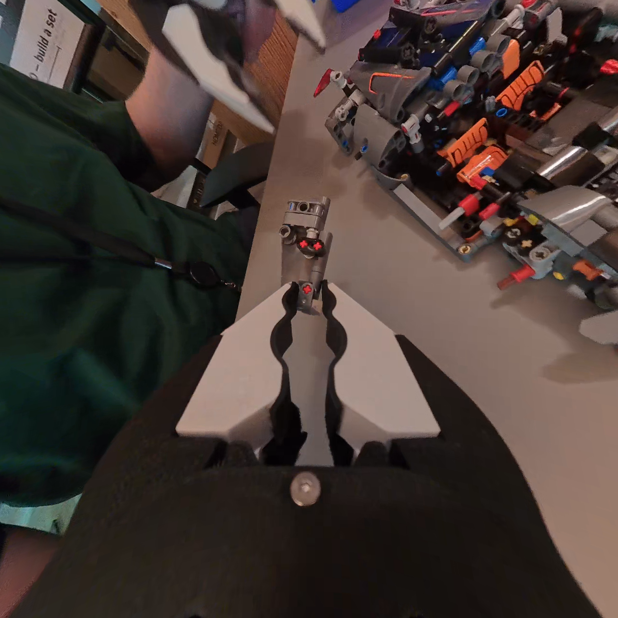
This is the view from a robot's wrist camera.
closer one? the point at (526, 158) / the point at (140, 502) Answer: point at (140, 502)
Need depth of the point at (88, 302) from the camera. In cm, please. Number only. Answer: 23.2
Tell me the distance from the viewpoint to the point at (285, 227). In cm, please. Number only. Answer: 15.3
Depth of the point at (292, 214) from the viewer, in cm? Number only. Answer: 15.5
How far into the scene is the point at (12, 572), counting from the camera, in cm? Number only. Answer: 20.2
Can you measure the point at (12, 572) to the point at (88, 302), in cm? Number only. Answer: 21.5
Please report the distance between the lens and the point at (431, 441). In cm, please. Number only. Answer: 6.2
